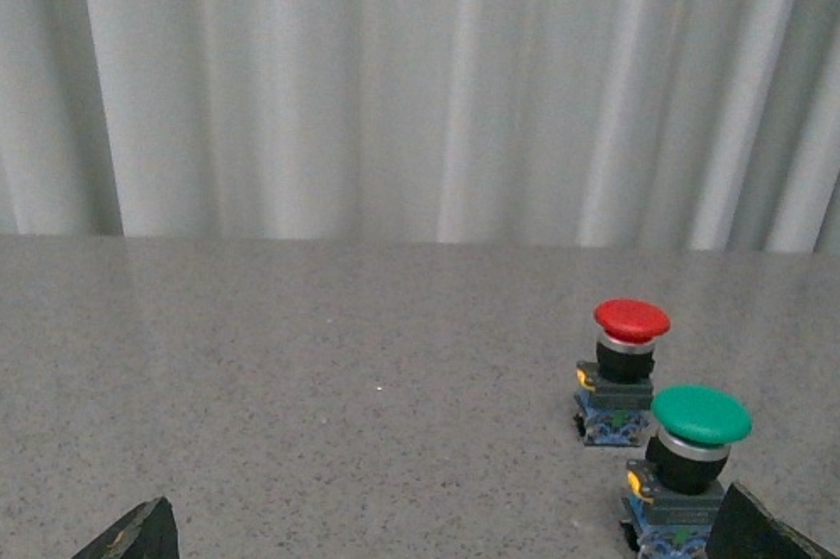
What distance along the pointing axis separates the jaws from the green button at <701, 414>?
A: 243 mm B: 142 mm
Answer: B
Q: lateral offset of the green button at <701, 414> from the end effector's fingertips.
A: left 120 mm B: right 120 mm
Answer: B
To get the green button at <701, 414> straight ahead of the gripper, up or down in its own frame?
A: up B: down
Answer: B
